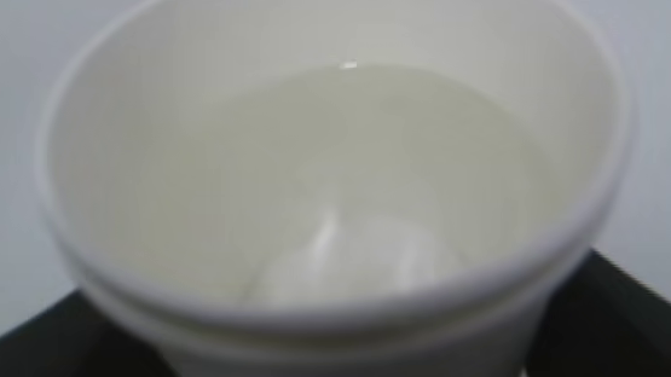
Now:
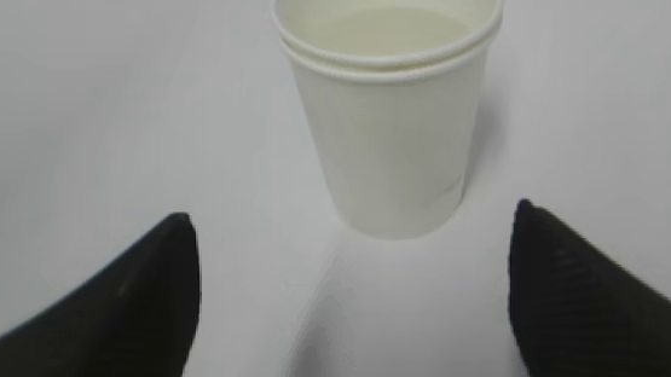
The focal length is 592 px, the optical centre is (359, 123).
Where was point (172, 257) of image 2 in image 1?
on the gripper
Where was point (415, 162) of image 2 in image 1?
out of view
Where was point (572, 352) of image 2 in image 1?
on the gripper
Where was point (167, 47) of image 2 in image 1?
[17, 121]
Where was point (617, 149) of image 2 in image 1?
out of view
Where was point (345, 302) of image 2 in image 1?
out of view
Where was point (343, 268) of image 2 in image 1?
out of view
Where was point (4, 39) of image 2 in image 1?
out of view
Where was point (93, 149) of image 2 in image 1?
out of view
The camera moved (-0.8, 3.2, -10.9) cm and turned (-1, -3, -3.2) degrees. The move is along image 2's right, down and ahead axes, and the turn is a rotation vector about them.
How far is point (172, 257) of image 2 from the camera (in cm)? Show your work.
In image 1: it moves with the camera, so can't triangulate
Depth ≈ 10.7 cm
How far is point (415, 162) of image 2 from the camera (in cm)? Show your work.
In image 1: out of view, so can't triangulate
Depth ≈ 19.0 cm
